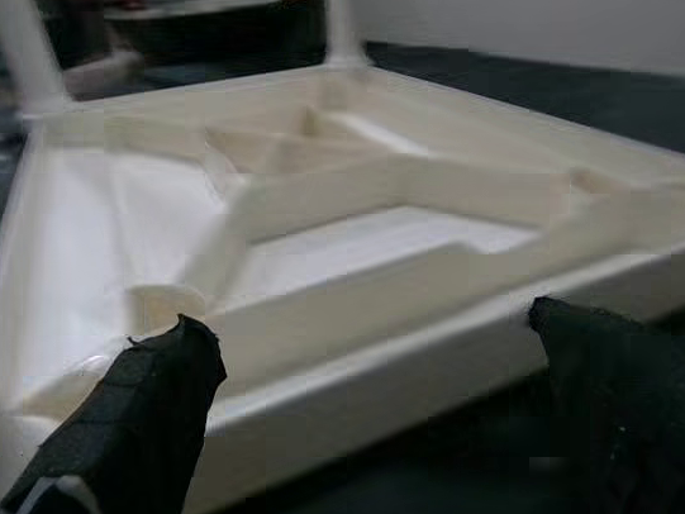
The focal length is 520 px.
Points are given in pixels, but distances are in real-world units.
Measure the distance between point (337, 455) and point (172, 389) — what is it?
0.261ft

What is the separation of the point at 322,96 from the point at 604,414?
38.1cm

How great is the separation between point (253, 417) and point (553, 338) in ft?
0.238

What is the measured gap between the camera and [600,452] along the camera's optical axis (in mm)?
75

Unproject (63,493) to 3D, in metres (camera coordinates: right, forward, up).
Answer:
(-0.031, 0.058, -0.026)

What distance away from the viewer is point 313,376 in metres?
0.135

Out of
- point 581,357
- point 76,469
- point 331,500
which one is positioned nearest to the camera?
point 76,469

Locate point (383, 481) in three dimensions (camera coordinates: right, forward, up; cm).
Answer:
(1.1, 14.2, -6.2)

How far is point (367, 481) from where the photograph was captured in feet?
0.465

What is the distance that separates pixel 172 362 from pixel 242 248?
15.3 centimetres

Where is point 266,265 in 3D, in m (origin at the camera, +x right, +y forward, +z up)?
(-0.033, 0.226, -0.004)

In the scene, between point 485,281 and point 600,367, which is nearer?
point 600,367

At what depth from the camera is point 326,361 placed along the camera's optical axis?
0.150 metres

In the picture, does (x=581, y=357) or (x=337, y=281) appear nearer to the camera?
(x=581, y=357)

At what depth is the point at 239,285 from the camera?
214 millimetres

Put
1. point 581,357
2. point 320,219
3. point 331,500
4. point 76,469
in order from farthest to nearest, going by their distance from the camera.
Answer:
point 320,219, point 331,500, point 581,357, point 76,469

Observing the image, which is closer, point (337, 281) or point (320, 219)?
point (337, 281)

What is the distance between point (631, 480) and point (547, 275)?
0.112 m

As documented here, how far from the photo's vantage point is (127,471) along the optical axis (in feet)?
0.212

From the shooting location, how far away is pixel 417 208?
0.268 m

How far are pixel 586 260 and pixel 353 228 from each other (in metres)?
0.108

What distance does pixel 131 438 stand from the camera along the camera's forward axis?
6.6 cm

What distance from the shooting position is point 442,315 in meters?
0.164
